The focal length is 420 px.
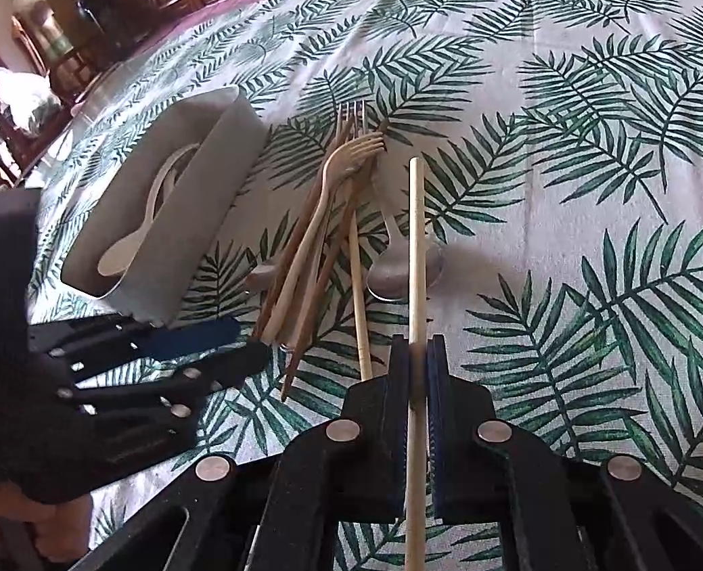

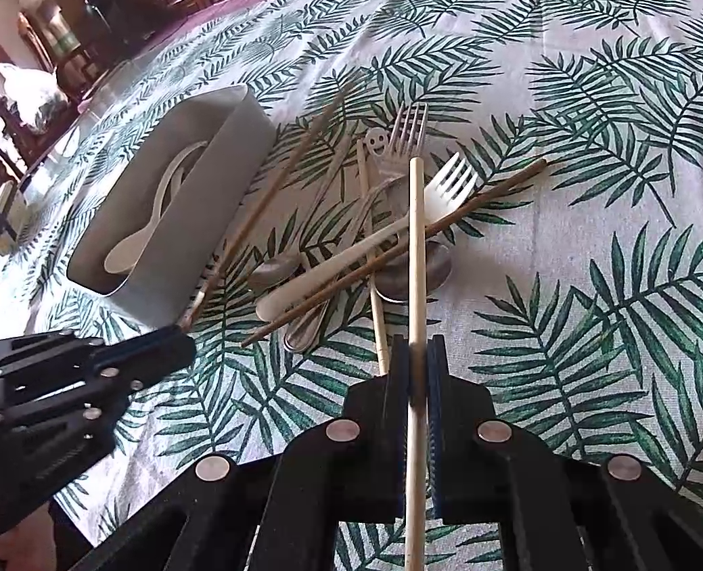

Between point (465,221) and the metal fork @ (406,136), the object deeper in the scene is the metal fork @ (406,136).
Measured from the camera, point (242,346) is 24.8 centimetres away.
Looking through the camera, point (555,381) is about 16.7 centimetres away.
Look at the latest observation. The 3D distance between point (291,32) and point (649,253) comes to 52.0 centimetres.
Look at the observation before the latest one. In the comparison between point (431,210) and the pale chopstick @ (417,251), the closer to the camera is the pale chopstick @ (417,251).
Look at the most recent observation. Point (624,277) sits 17.3 centimetres from the camera.
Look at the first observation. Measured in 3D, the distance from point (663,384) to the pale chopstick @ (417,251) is 12.6 centimetres.
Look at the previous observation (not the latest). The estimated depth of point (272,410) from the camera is 21.8 centimetres.
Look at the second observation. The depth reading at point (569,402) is 16.0 centimetres.
